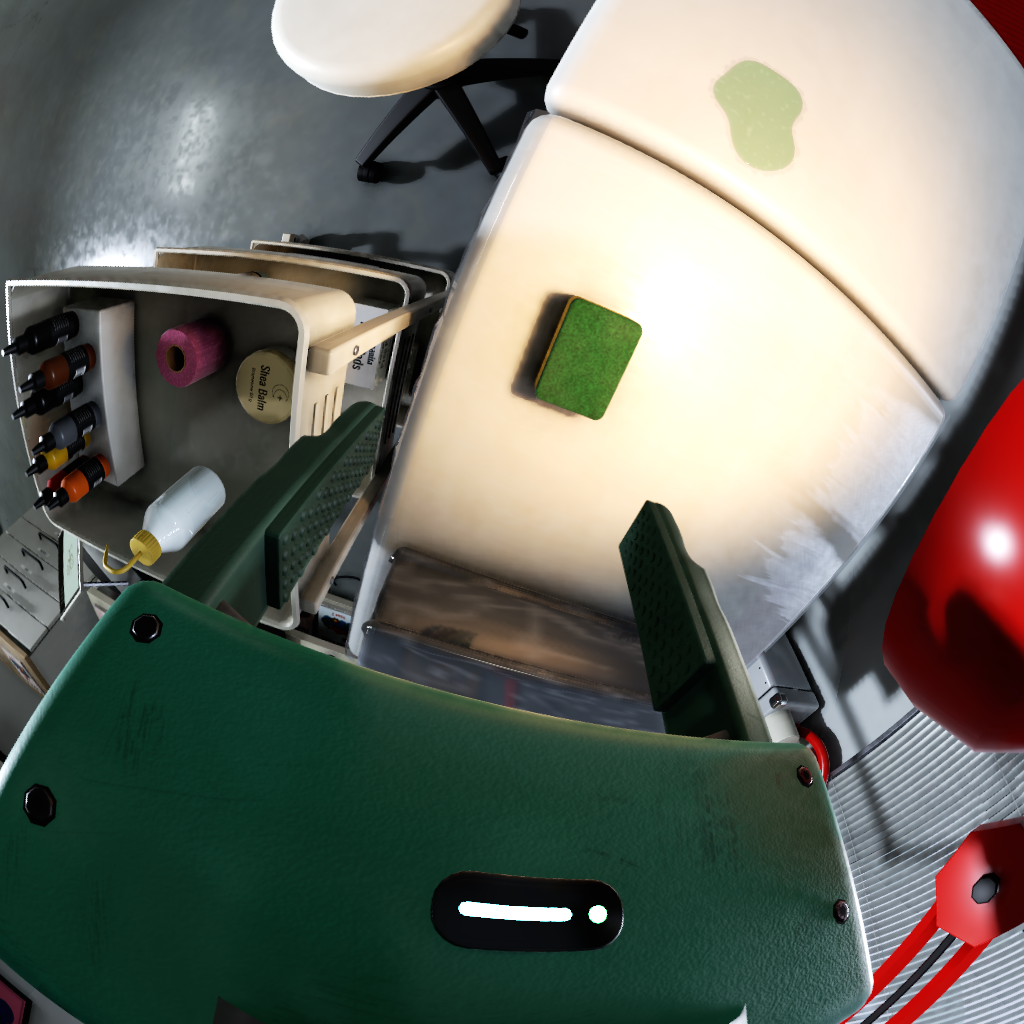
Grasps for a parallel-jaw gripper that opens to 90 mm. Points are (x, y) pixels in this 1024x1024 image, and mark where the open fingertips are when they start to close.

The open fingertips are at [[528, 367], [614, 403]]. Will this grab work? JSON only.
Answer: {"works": true}

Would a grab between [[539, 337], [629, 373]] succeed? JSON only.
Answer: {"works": true}

